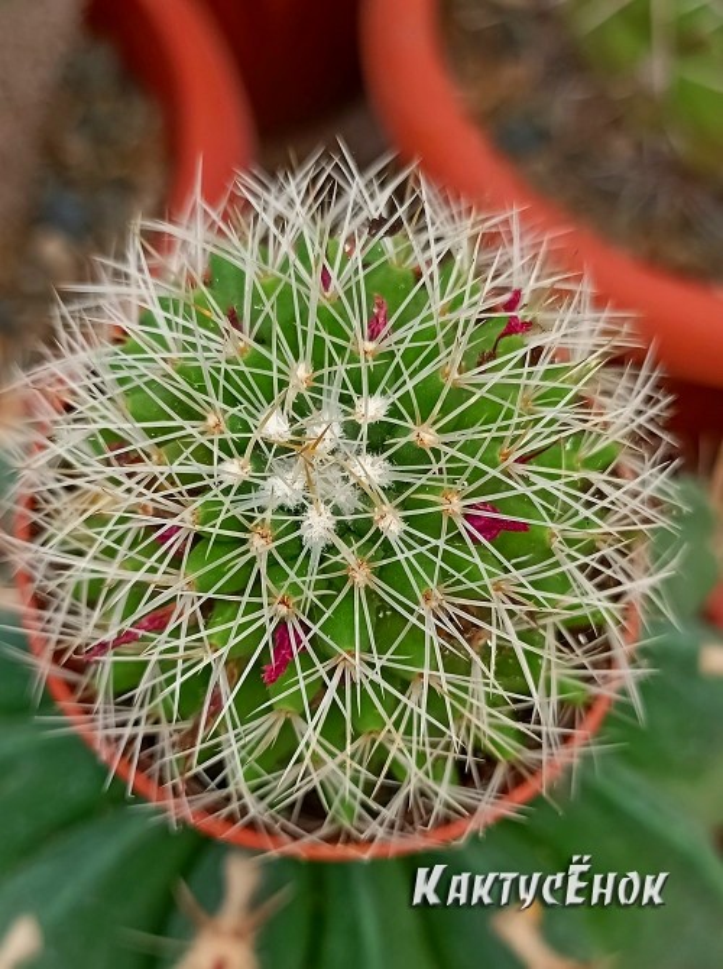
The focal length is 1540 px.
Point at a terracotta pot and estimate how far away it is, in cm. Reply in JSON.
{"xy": [288, 843], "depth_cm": 13.4}
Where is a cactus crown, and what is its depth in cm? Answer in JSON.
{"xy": [341, 508], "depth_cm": 12.3}
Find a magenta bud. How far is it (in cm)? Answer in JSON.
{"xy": [489, 522], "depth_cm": 12.4}
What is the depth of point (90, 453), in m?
0.137
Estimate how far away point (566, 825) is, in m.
0.147
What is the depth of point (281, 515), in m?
0.122
